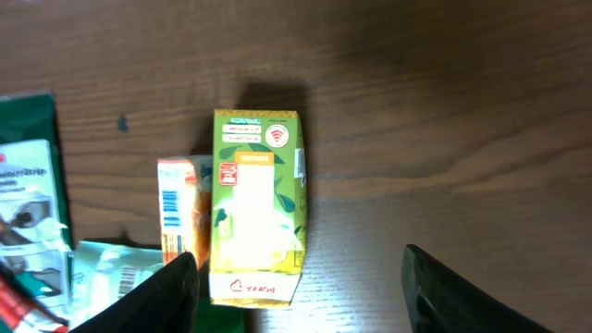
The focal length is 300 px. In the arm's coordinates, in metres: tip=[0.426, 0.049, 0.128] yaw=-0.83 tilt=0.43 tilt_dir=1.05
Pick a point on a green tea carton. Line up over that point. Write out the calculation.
Green tea carton: pixel (260, 174)
Where the gripper would land: (318, 206)
Offset right in the image ≈ -0.035 m
Offset up in the image ≈ 0.027 m
Image right, in the arm's axes = (cos(yaw), sin(yaw)) = (cos(-0.83), sin(-0.83)) = (0.675, -0.738)
Image up, in the arm's axes = (-sin(yaw), cos(yaw)) = (0.738, 0.675)
Move = offset right × image right + offset up × image up = -0.035 × (0.675, -0.738) + 0.027 × (0.738, 0.675) = (-0.004, 0.044) m
Target = tip + move = (0.426, 0.049) + (-0.004, 0.044) = (0.422, 0.093) m
Length of the move = √((-0.004)² + 0.044²) = 0.044 m
Lined up before the move (within 0.02 m)? 0.044 ≥ 0.02, so no
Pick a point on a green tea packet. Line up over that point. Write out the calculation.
Green tea packet: pixel (35, 239)
Where the gripper would land: (318, 206)
Offset right in the image ≈ -0.239 m
Offset up in the image ≈ -0.032 m
Image right, in the arm's axes = (cos(yaw), sin(yaw)) = (cos(-0.83), sin(-0.83)) = (0.675, -0.738)
Image up, in the arm's axes = (-sin(yaw), cos(yaw)) = (0.738, 0.675)
Move = offset right × image right + offset up × image up = -0.239 × (0.675, -0.738) + (-0.032) × (0.738, 0.675) = (-0.185, 0.155) m
Target = tip + move = (0.426, 0.049) + (-0.185, 0.155) = (0.241, 0.204) m
Length of the move = √((-0.185)² + 0.155²) = 0.241 m
Lined up before the move (within 0.02 m)? 0.241 ≥ 0.02, so no
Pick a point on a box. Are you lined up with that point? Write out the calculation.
Box: pixel (183, 171)
Where the gripper would land: (318, 206)
Offset right in the image ≈ -0.082 m
Offset up in the image ≈ 0.029 m
Image right, in the arm's axes = (cos(yaw), sin(yaw)) = (cos(-0.83), sin(-0.83)) = (0.675, -0.738)
Image up, in the arm's axes = (-sin(yaw), cos(yaw)) = (0.738, 0.675)
Move = offset right × image right + offset up × image up = -0.082 × (0.675, -0.738) + 0.029 × (0.738, 0.675) = (-0.034, 0.080) m
Target = tip + move = (0.426, 0.049) + (-0.034, 0.080) = (0.392, 0.129) m
Length of the move = √((-0.034)² + 0.080²) = 0.087 m
Lined up (within 0.02 m)? 0.087 ≥ 0.02, so no
